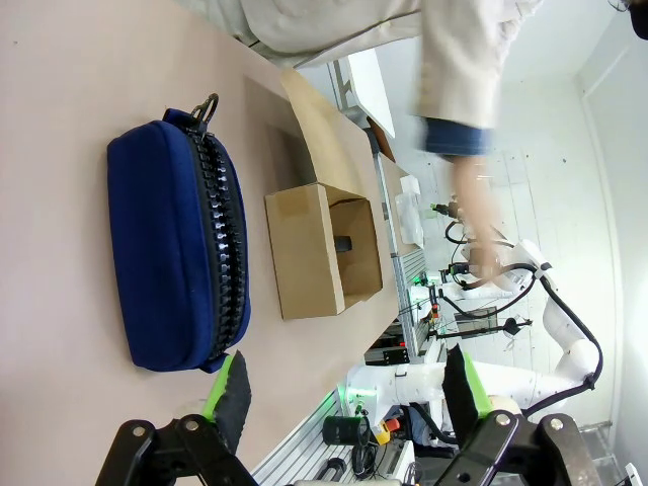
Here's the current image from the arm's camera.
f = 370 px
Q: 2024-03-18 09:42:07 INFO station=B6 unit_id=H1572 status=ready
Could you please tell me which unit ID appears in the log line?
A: The unit ID in the log line is H1572.
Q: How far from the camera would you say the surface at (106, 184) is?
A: approx. 279 mm
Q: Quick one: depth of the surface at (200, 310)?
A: approx. 251 mm
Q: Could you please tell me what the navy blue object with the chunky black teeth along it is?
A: It is a zippered fabric pouch, much like a pencil case.
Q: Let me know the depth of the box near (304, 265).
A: approx. 500 mm
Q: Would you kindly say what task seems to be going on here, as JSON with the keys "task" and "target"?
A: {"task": "reaching to pick up an item from the table", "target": "blue zippered pouch"}
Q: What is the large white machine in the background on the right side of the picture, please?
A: A robot arm
